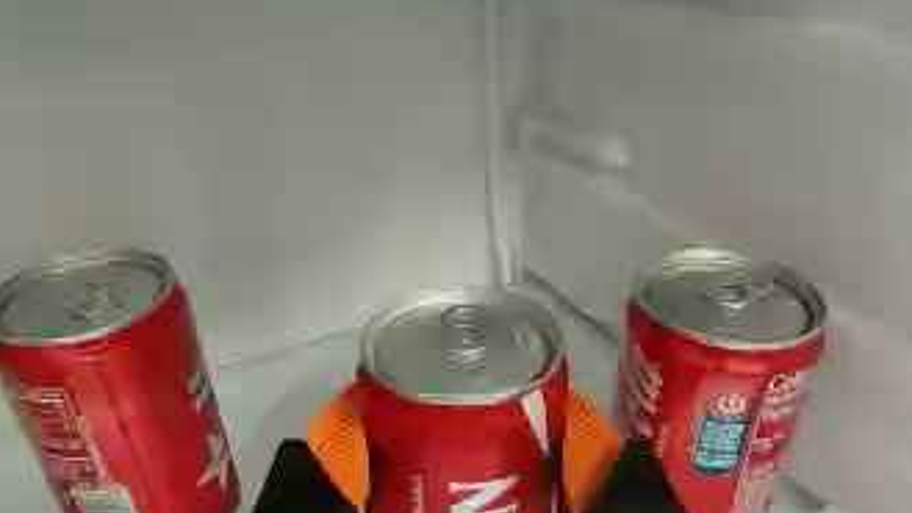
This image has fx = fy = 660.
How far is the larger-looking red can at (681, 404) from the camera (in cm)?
19.0
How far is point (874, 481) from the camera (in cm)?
22.8
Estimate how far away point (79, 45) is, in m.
0.28
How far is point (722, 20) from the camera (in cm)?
23.1
